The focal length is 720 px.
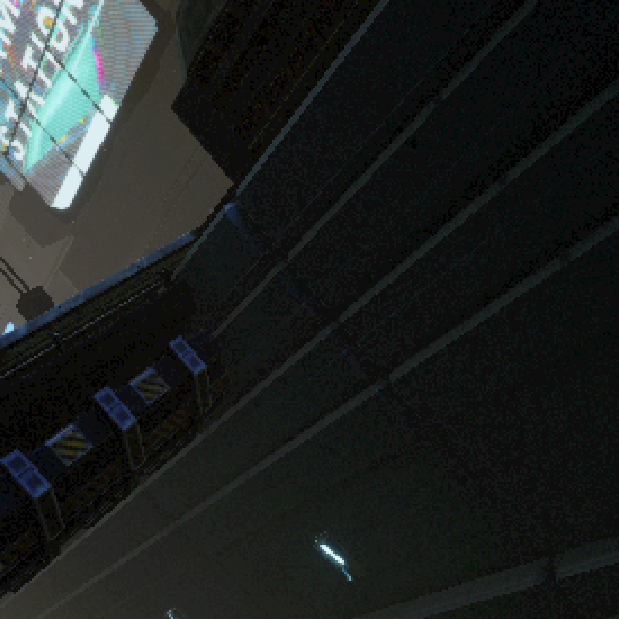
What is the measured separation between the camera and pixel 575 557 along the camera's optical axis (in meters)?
8.50

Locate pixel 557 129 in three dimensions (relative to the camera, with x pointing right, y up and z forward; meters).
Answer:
(2.17, 1.52, 6.73)

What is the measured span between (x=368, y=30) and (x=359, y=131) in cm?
89

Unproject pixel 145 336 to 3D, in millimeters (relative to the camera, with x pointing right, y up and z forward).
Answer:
(-2061, -380, 9031)

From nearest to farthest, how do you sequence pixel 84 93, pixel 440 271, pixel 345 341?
pixel 440 271, pixel 345 341, pixel 84 93

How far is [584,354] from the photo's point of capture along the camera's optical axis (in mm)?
7405

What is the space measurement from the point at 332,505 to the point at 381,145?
5.32m

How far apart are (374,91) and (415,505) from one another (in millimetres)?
5264

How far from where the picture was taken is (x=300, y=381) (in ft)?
30.8

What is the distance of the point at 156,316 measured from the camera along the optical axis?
9.17m

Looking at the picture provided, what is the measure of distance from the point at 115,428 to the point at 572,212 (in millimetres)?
5323

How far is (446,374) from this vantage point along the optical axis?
8.13 m

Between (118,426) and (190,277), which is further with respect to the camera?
(190,277)

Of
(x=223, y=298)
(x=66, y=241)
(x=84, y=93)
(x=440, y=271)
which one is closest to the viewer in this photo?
(x=440, y=271)

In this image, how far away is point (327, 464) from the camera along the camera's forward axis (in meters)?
9.79

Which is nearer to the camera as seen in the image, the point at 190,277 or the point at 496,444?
the point at 496,444

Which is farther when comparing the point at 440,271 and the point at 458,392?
the point at 458,392

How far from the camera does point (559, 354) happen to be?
7372 mm

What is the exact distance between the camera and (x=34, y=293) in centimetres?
1698

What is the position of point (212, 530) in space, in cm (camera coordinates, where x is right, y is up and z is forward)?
(-169, -385, 1202)

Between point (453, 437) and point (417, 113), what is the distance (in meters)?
3.75

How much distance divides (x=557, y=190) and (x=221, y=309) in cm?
461

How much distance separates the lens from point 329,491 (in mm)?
10325
